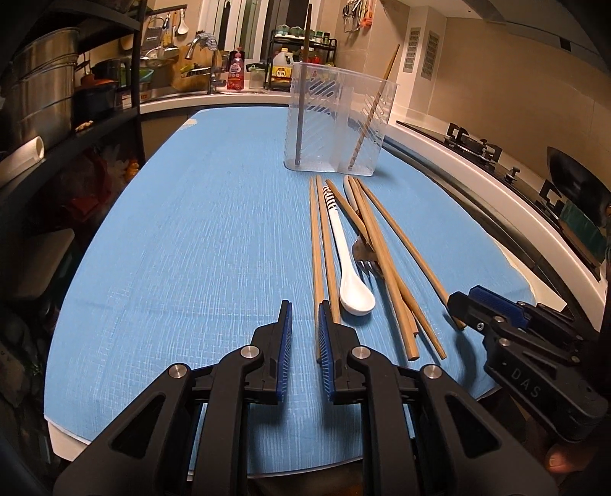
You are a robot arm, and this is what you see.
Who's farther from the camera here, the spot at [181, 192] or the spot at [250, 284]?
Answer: spot at [181, 192]
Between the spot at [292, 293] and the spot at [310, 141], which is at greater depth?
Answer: spot at [310, 141]
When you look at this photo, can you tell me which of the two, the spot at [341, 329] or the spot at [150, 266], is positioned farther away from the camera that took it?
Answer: spot at [150, 266]
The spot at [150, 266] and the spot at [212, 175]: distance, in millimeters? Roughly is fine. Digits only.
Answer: 168
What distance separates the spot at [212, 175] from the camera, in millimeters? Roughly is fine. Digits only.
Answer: 280
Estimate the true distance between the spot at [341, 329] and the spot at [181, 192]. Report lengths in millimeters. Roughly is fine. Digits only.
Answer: 238
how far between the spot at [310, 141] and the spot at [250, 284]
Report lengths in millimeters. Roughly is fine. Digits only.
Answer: 229
